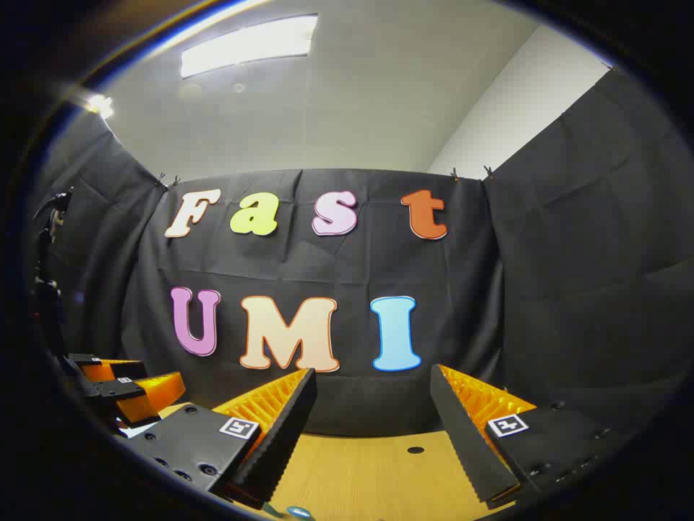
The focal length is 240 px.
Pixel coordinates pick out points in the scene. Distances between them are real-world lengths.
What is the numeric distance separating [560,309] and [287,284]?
0.987m

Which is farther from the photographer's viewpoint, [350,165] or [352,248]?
[350,165]

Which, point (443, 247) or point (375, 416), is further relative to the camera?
point (443, 247)

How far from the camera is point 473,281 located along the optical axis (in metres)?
0.817

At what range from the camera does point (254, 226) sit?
0.994 metres

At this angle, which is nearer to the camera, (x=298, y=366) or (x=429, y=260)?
(x=298, y=366)

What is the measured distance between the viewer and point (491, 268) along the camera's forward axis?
83.8 cm

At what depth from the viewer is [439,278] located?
0.849 m

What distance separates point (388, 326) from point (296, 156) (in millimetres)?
2612

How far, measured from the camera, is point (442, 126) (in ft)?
6.088

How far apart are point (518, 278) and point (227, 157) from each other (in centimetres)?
335.1

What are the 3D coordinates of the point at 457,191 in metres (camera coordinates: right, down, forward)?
(0.549, -0.405, 1.037)

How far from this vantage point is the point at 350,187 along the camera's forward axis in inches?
42.59

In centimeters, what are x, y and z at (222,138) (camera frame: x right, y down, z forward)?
(-159.3, -168.4, 218.0)

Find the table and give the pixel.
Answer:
(375, 477)

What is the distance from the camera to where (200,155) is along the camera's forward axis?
95.03 inches

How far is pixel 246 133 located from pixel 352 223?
2271mm

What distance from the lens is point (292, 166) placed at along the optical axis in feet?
9.044
